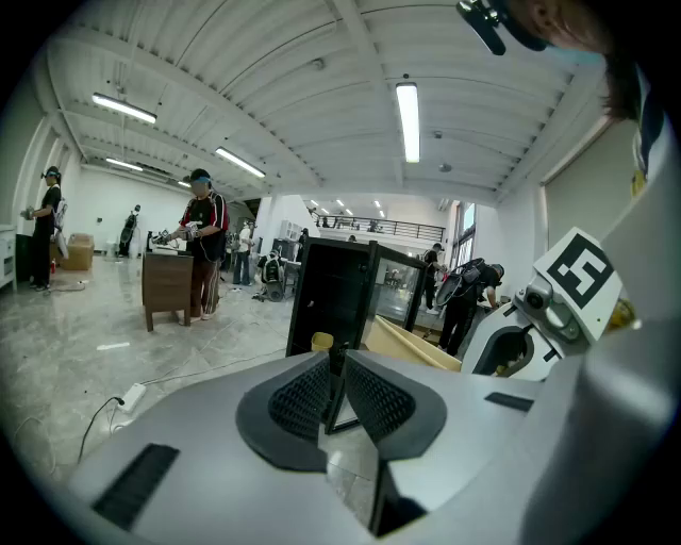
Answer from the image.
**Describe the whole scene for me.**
A fisheye view of a large white room with a shiny tiled floor, ceiling strip lights and a railed upper level at the back. Several people are standing or working around the room, one of them at a small wooden cabinet on the left. A dark cabinet with its glass door open sits in the middle, just beyond the gripper's jaws.

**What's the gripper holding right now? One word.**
Nothing

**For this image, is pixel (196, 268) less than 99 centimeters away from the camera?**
nope

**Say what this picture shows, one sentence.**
A wide-angle gripper view of a bright workspace where several people are busy and a black cabinet stands open ahead.

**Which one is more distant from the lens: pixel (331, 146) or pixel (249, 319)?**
pixel (331, 146)

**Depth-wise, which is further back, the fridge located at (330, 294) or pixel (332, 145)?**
pixel (332, 145)

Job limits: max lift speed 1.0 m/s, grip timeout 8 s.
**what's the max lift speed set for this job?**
1.0 m/s

